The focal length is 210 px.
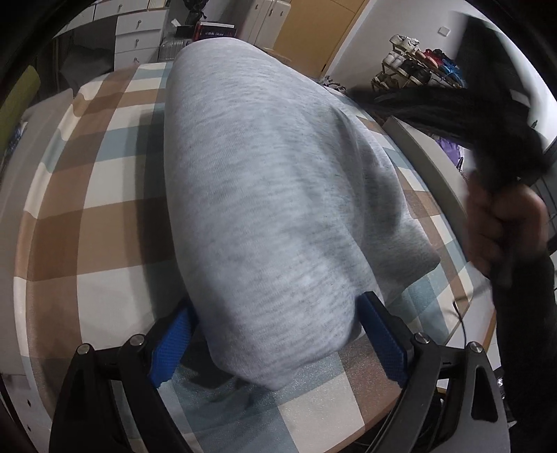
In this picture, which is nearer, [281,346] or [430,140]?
[281,346]

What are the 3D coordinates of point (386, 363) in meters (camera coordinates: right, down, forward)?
(0.049, 0.057, 0.075)

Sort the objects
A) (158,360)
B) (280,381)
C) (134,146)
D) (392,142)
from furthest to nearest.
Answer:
(392,142) → (134,146) → (280,381) → (158,360)

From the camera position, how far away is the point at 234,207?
3.77 inches

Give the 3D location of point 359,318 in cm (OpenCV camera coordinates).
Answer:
(4.7, 4.7, 11.2)

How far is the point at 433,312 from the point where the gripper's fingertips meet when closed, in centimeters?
24.5

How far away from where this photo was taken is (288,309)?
0.09 meters

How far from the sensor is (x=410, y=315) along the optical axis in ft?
0.68

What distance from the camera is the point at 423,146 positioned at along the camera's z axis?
42.0cm

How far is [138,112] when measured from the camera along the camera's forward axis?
21.8cm

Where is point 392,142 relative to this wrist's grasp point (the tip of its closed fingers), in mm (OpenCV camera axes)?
(303, -287, 334)

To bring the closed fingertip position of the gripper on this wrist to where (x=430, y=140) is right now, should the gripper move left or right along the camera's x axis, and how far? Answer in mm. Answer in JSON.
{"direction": "right", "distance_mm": 521}

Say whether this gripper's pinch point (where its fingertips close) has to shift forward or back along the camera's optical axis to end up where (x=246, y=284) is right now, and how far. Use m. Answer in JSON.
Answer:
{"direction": "back", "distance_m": 0.042}

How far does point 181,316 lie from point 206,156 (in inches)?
3.28

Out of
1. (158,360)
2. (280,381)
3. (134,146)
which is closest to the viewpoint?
(158,360)

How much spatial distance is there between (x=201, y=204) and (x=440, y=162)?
0.60 m

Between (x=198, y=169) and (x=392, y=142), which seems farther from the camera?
(x=392, y=142)

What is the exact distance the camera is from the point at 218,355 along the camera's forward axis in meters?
0.09

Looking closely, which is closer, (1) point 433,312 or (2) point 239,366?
(2) point 239,366

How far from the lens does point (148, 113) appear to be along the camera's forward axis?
22.1 cm

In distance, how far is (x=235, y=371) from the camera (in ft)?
0.28

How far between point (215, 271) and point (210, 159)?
5.7cm

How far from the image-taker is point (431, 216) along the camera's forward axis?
348 millimetres

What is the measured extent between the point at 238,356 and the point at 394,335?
0.07 m

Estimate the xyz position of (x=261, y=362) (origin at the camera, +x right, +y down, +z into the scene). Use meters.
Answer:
(-0.008, 0.056, 0.085)

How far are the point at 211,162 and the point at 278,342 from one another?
0.09 metres
